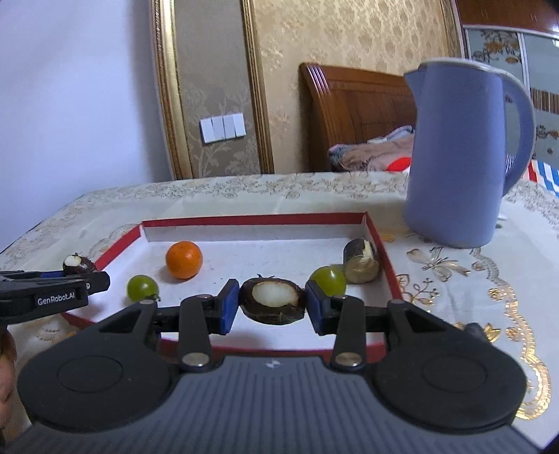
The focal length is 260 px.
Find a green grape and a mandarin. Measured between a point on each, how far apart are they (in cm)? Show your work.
Green grape: pixel (142, 287), depth ≈ 22.4 cm
Mandarin: pixel (183, 257), depth ≈ 26.3 cm
Difference across the image ≈ 4.1 cm
Depth difference = 26.3 - 22.4 = 3.9 cm
Total distance = √(difference across the image² + depth difference²) = √(4.1² + 3.9²) = 5.7 cm
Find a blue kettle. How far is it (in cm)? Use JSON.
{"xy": [463, 170], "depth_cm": 23.9}
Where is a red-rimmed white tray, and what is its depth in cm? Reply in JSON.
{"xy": [286, 246], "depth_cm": 30.9}
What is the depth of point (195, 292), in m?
0.253
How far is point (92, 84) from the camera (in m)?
0.670
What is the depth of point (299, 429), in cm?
3.6
